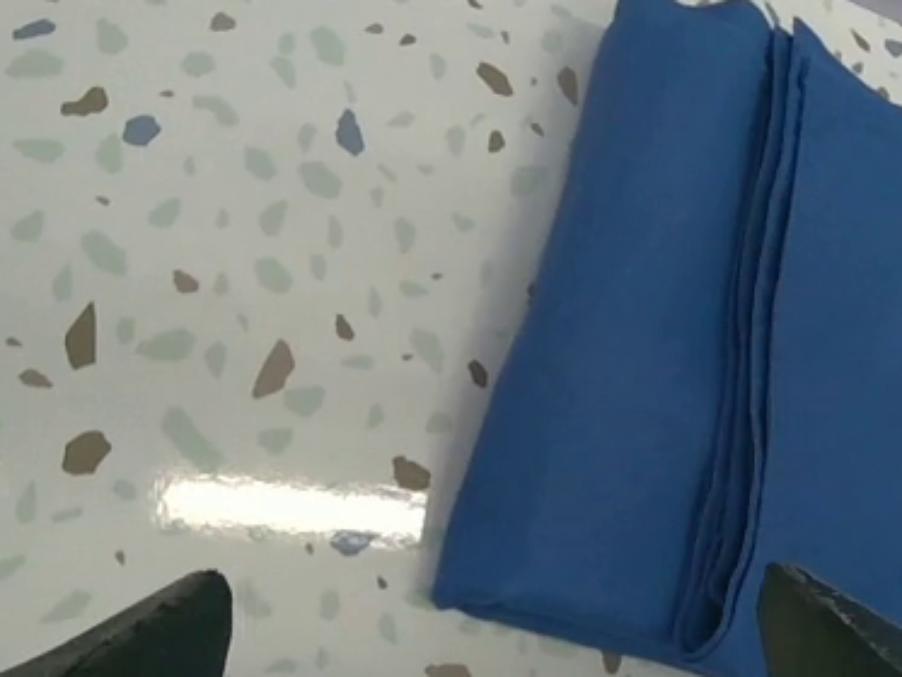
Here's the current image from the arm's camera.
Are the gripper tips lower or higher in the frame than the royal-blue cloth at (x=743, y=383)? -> Lower.
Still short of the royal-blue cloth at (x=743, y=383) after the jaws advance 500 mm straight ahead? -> No.
